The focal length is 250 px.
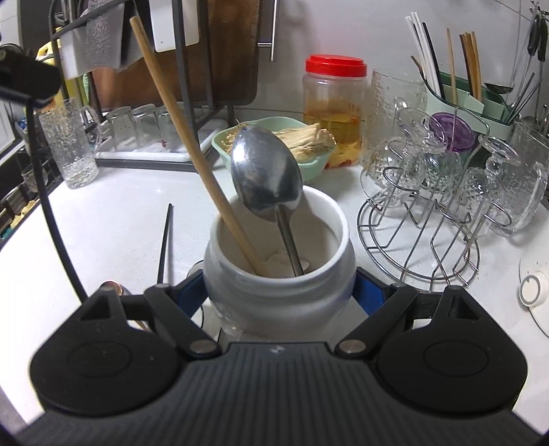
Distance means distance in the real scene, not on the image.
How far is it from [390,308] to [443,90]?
0.332 m

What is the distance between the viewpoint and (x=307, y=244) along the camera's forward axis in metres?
0.141

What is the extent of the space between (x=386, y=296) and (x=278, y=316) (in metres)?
0.043

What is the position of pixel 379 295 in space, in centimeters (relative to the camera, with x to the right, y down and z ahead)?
(4.2, 3.4, 9.4)

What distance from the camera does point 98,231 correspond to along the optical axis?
284 mm

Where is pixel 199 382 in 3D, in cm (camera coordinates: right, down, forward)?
(-1.7, 3.6, 4.2)

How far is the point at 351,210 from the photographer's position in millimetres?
313

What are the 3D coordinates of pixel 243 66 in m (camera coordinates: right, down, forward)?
(-0.054, -0.223, 0.343)

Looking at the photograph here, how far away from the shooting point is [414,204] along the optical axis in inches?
11.22

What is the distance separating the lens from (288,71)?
0.399 metres

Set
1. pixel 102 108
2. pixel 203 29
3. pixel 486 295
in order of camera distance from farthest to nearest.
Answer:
1. pixel 102 108
2. pixel 203 29
3. pixel 486 295

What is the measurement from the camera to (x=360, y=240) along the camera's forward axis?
10.77 inches

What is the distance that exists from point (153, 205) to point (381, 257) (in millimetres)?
298

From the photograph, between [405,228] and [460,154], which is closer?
[460,154]

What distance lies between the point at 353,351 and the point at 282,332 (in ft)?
0.157

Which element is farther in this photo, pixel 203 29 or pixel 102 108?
pixel 102 108

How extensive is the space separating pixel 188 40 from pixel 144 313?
1.128ft

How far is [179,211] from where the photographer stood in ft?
1.027

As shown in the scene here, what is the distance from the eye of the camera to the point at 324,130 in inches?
11.14

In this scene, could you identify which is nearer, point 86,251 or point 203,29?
point 86,251

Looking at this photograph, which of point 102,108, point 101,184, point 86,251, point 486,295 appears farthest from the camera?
point 102,108

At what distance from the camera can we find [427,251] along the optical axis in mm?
257

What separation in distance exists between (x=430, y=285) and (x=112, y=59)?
520mm
